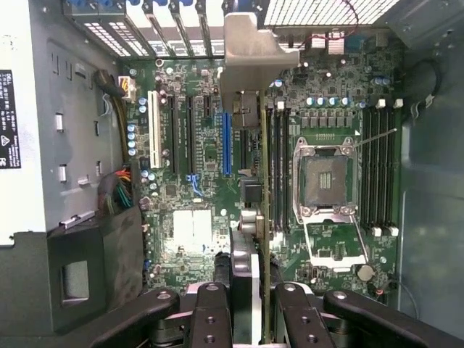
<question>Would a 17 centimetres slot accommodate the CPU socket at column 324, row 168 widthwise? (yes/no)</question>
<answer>yes</answer>
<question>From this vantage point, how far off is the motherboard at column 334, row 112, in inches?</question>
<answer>13.1 inches</answer>
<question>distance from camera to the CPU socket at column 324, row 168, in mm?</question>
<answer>335 millimetres</answer>
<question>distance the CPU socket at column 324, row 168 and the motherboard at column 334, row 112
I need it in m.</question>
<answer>0.066 metres</answer>
